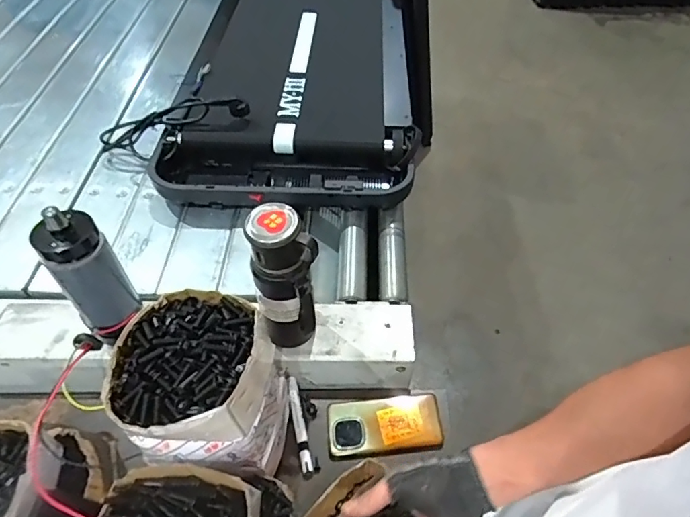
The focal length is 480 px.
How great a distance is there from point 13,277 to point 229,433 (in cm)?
53.8

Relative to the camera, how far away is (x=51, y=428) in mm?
639

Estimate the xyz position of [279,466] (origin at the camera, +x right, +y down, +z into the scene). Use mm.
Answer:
(-89, 288, 672)

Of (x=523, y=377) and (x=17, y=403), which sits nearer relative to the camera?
(x=17, y=403)

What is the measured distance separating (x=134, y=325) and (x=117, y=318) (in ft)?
0.643

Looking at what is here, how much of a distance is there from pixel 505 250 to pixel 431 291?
0.355m

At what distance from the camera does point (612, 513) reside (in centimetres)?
33.6

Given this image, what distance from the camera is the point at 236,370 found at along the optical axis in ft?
1.607

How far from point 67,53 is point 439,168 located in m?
1.378

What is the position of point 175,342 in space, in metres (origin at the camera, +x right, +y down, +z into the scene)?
(-0.176, 0.088, 0.518)

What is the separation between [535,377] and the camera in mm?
1453

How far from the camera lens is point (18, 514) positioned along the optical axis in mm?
538

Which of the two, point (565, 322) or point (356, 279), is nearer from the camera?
point (356, 279)

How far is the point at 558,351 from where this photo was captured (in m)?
1.506

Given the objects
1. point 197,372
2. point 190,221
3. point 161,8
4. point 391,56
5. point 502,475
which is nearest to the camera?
point 502,475

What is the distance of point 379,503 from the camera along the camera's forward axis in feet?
1.530

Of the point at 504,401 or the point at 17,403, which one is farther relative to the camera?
the point at 504,401

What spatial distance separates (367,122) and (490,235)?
0.992 metres

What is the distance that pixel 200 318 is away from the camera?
0.541 m

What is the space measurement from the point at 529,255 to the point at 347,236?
1106mm

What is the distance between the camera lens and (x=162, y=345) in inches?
20.34

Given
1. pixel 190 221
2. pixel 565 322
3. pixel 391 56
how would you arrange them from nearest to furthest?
pixel 190 221 < pixel 391 56 < pixel 565 322

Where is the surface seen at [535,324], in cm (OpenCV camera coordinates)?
(63.9, 22.2, 157.0)
